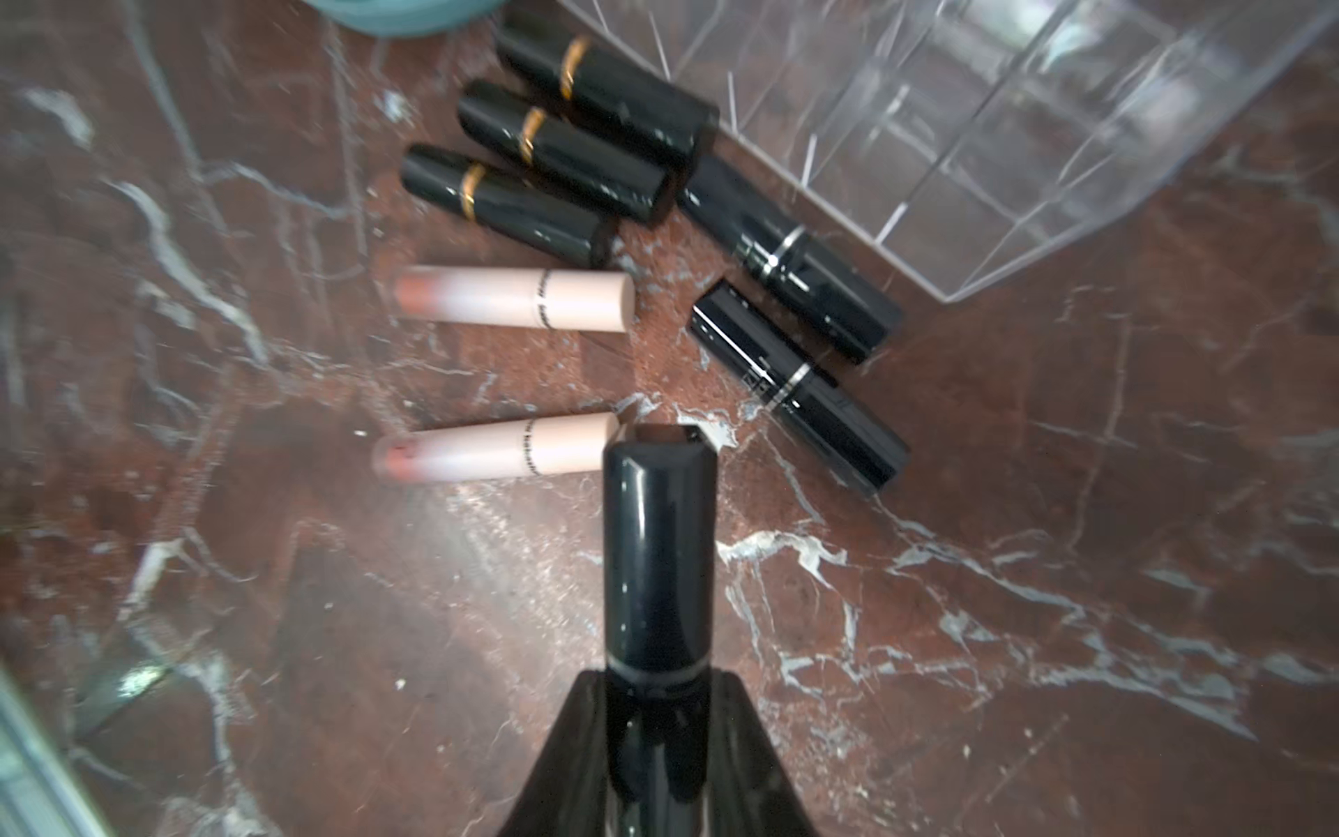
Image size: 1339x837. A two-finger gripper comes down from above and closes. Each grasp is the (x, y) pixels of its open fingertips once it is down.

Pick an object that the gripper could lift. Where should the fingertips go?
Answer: [[674, 315], [918, 462]]

